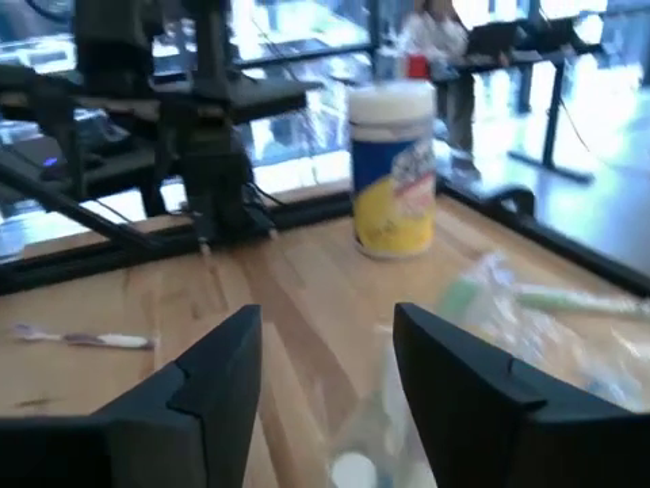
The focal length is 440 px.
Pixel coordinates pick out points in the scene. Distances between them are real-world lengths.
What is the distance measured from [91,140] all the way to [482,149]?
3.25 m

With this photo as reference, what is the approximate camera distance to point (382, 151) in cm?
52.6

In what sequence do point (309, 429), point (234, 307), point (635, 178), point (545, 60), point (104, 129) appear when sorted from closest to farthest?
point (309, 429), point (234, 307), point (104, 129), point (545, 60), point (635, 178)

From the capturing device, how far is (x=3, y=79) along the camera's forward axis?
0.967ft

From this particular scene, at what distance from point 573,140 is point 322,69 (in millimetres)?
2059

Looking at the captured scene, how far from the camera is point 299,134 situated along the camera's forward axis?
10.977ft

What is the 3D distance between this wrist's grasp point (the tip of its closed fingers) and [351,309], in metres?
0.40

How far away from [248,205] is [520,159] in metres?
3.21

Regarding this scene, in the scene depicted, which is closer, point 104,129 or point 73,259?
point 73,259

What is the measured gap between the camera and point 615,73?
4302 millimetres

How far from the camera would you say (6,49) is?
271.3 centimetres

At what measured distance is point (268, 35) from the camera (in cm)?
333.3

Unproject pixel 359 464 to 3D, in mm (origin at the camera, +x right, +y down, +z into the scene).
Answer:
(17, 113, 226)

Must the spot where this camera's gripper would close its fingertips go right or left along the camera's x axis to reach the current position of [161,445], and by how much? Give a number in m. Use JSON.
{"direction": "left", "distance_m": 0.019}

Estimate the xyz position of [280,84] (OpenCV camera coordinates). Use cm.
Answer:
(-11.5, -41.0, 112.6)

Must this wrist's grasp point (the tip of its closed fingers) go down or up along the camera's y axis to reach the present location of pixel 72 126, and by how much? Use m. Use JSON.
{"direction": "up", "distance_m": 0.108}

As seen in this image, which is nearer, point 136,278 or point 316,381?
point 316,381

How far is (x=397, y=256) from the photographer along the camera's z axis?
0.59 metres

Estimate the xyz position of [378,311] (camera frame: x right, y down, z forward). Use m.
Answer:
(0.059, 0.075, 0.501)

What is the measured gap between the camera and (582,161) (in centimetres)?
319.1

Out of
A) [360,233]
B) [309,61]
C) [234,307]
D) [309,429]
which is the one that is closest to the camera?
[309,429]

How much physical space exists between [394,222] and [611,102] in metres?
4.90

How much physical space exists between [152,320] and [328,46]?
11.158 feet

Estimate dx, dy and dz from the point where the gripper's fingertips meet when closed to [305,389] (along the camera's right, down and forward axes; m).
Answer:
(-0.021, 0.115, 0.292)

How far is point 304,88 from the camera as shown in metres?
1.11

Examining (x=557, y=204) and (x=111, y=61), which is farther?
(x=557, y=204)

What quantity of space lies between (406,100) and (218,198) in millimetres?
307
